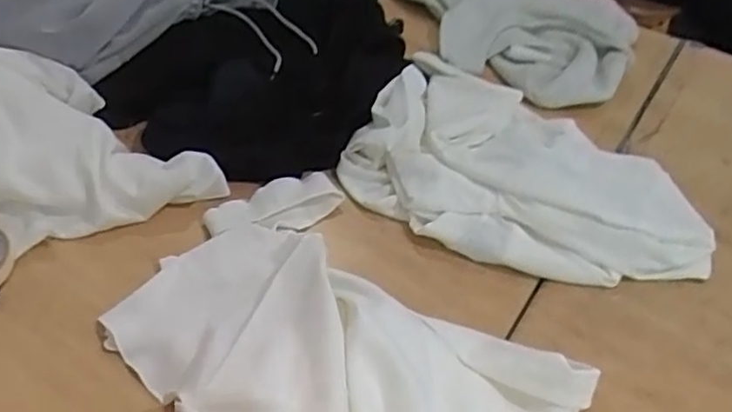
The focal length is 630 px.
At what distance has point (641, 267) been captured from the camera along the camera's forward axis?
633 millimetres

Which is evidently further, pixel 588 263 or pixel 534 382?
pixel 588 263

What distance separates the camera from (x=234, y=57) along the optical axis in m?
0.719

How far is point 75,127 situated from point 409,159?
34.4cm

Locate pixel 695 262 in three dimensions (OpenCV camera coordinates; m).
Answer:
(0.327, 0.057, 0.655)

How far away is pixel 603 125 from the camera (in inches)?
33.35

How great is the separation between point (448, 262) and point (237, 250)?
0.204 meters

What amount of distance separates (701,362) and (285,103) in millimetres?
471

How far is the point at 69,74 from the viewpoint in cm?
65.8

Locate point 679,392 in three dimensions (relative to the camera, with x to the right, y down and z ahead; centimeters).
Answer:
(26.1, 15.7, 54.6)

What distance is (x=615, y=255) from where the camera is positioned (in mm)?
625

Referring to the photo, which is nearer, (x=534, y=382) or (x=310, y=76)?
(x=534, y=382)

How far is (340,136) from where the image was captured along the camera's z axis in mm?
677

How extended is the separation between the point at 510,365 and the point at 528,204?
19.5 cm

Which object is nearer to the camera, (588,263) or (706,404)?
(706,404)

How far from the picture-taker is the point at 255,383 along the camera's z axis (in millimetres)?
404

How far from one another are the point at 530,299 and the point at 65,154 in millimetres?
459

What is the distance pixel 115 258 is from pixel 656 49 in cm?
87.0

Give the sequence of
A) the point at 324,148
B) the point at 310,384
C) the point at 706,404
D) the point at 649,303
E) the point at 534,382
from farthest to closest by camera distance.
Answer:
the point at 324,148 → the point at 649,303 → the point at 706,404 → the point at 534,382 → the point at 310,384

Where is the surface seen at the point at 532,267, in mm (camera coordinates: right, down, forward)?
(158, 59, 615)

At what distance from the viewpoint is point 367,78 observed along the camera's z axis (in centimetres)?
72.7

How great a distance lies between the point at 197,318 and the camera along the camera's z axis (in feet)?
1.625

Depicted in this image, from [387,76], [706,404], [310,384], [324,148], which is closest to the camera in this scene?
[310,384]
